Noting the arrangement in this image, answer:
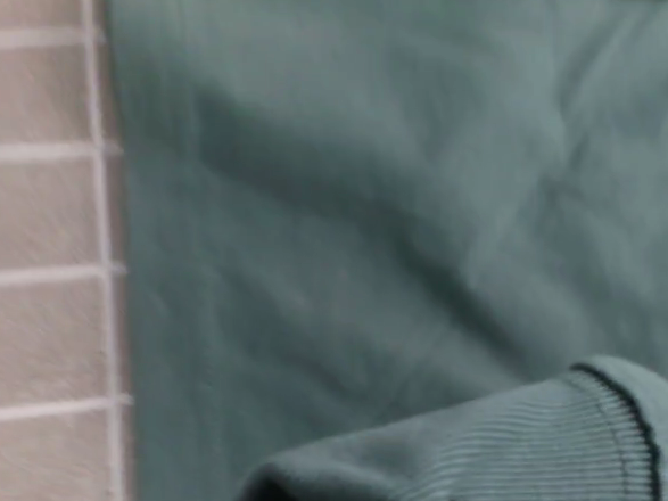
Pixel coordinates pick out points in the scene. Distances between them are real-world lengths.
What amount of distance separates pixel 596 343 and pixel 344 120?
10.7 cm

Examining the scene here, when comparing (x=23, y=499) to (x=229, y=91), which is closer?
(x=23, y=499)

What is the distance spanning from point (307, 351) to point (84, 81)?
0.370 ft

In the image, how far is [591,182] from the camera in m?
0.327

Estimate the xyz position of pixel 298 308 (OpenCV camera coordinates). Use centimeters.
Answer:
(-1.0, 1.7, 30.6)

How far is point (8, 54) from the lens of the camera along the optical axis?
33.6 cm

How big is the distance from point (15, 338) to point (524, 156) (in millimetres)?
164

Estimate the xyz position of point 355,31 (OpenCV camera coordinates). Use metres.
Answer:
(0.007, -0.073, 0.348)

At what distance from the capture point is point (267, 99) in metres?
0.335

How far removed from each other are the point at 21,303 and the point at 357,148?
111 millimetres

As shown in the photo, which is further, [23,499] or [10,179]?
[10,179]

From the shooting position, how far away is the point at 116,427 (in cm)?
28.8

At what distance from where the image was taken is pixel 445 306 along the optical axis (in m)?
0.309

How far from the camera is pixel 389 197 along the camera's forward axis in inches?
12.71

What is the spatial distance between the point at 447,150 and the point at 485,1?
0.193 ft

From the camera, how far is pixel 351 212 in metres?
0.320

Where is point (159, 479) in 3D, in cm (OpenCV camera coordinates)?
(-4.8, 6.3, 28.2)

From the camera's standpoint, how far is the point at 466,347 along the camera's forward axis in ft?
0.999

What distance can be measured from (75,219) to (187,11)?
0.268 ft

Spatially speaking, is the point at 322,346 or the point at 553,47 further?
the point at 553,47

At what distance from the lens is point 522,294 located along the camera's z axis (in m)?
0.312
